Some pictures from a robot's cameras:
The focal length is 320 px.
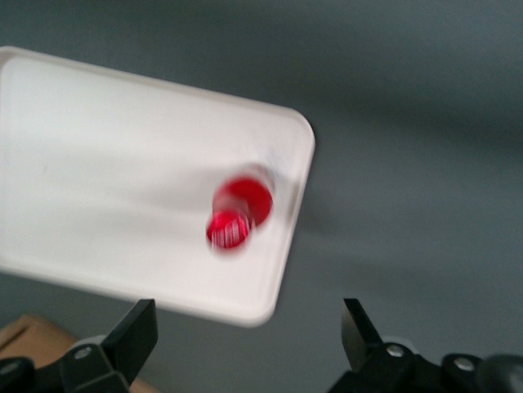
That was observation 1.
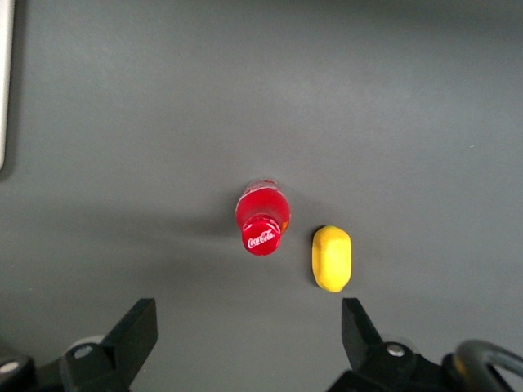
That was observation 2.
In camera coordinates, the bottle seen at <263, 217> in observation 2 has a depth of 23.1 centimeters.
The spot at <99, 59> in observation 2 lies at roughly 37.8 centimeters from the camera.
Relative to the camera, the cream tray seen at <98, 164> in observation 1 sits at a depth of 37.6 centimeters.
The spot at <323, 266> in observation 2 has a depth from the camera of 37.2 centimeters.
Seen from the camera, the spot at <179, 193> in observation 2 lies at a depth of 40.2 centimeters.
